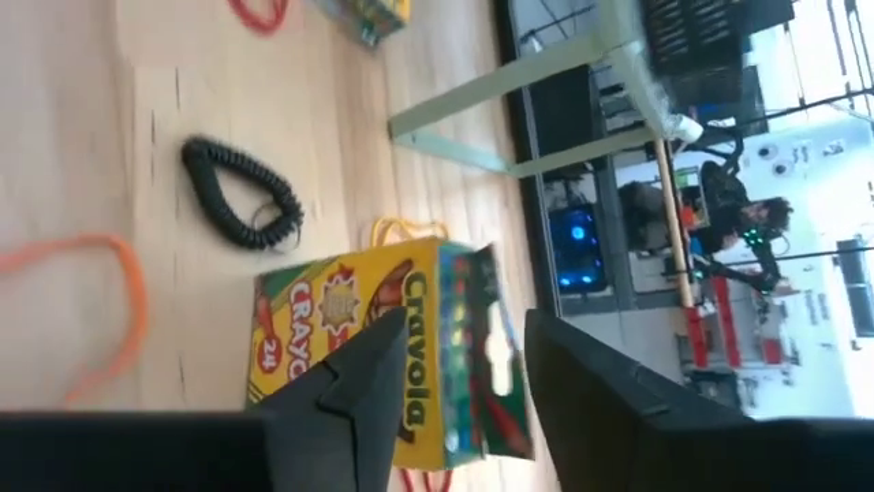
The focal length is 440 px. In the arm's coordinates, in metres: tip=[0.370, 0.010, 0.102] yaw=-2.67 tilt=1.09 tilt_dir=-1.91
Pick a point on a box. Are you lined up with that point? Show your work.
Box: at (455, 358)
Going straight down, the gripper lands at: (216, 346)
Gap right in the image: about 0.028 m
Gap up in the image: about -0.006 m
Image right, in the arm's axes = (cos(yaw), sin(yaw)) = (cos(-2.67), sin(-2.67)) = (-0.891, -0.454)
Image up, in the arm's axes = (-sin(yaw), cos(yaw)) = (0.454, -0.891)
Move = gap right * image right + gap up * image up = 0.028 * (-0.891, -0.454) + (-0.006) * (0.454, -0.891) = (-0.028, -0.007) m
New position = tip + move = (0.370, 0.010) + (-0.028, -0.007) = (0.342, 0.003) m
Length of the move = sqrt((-0.028)^2 + (-0.007)^2) = 0.029 m
Lined up (within 0.02 m)? 0.029 >= 0.02, so no
